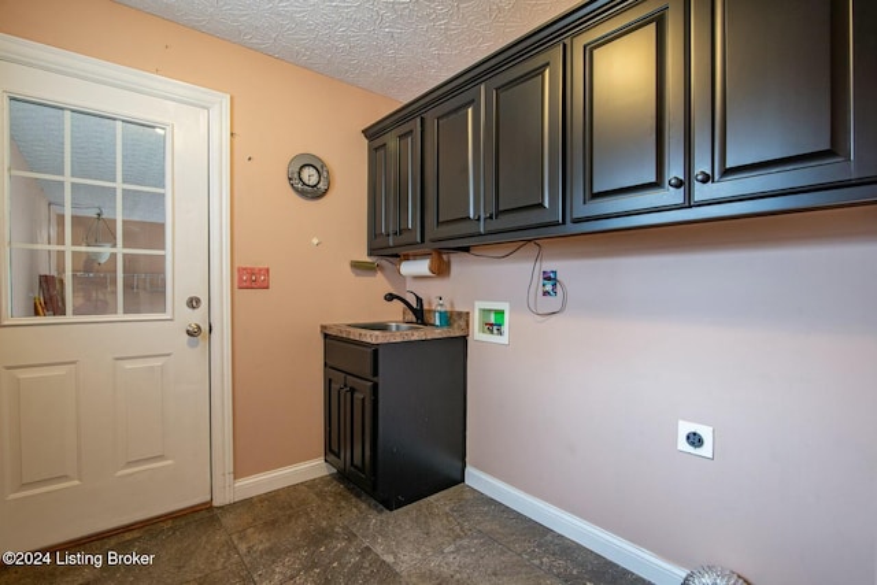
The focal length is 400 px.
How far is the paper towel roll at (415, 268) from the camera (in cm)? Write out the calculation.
Opposite edges: (399, 264), (436, 275)
Physical size ~ 24.1 cm
Apparent size = sqrt((436 - 399)**2 + (275 - 264)**2) = 39 px
Distance from the camera = focal length * physical size / apparent size = 400 * 24.1 / 39 = 247.2 cm
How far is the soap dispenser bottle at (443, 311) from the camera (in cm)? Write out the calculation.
Opposite edges: (441, 295), (443, 327)
Physical size ~ 19.8 cm
Apparent size = sqrt((443 - 441)**2 + (327 - 295)**2) = 32 px
Distance from the camera = focal length * physical size / apparent size = 400 * 19.8 / 32 = 247.5 cm
